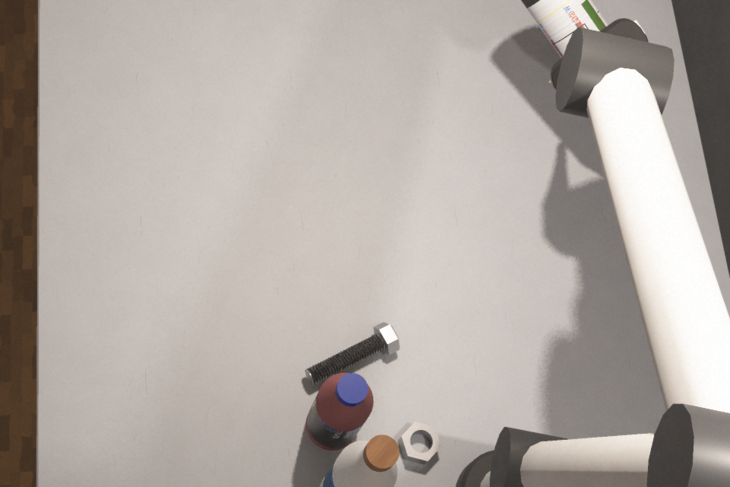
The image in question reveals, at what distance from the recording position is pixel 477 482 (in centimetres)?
126.2

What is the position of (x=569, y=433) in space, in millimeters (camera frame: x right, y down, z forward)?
(227, 211, 1334)

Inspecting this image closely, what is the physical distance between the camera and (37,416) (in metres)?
1.252

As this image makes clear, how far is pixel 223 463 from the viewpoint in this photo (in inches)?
49.74

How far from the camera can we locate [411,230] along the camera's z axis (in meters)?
1.394

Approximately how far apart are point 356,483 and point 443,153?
18.64 inches

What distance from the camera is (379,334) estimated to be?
1.318 m

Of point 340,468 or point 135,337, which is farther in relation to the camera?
point 135,337

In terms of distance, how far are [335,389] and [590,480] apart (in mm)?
325

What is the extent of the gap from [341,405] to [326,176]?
0.335 metres

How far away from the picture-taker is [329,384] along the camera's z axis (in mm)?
1184

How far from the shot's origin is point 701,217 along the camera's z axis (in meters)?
1.460

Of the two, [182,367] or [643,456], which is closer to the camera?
[643,456]

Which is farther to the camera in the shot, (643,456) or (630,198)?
(630,198)

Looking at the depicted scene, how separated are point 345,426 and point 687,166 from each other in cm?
58.4

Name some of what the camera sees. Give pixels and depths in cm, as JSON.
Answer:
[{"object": "bottle", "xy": [339, 411], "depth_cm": 117.0}]

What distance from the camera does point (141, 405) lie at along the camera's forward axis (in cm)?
127.2

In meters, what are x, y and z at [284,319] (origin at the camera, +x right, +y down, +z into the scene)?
(-0.089, 0.084, 1.331)
